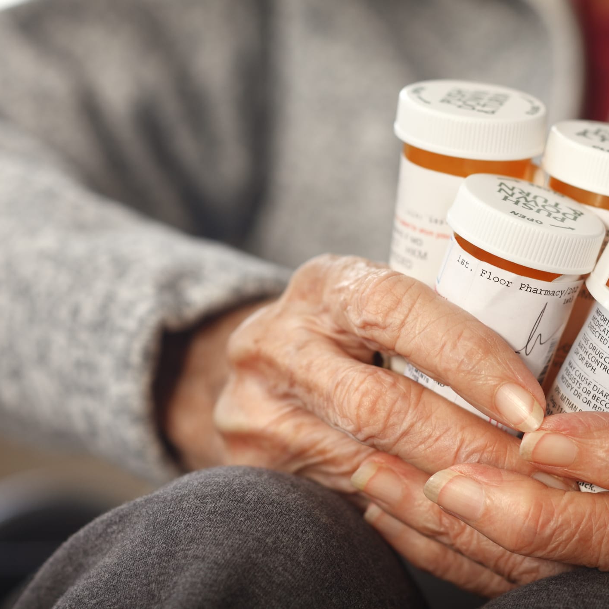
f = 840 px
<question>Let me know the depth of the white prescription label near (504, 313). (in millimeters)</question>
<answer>192 millimeters.</answer>
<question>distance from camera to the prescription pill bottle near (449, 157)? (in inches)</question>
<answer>8.2 inches.</answer>
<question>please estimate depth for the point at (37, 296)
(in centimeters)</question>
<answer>27.4 centimeters.</answer>
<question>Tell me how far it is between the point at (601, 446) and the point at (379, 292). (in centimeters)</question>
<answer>6.1 centimeters.</answer>
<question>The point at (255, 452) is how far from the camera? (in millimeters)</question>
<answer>237 millimeters.</answer>
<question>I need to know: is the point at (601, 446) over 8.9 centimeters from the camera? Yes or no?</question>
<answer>Yes.</answer>
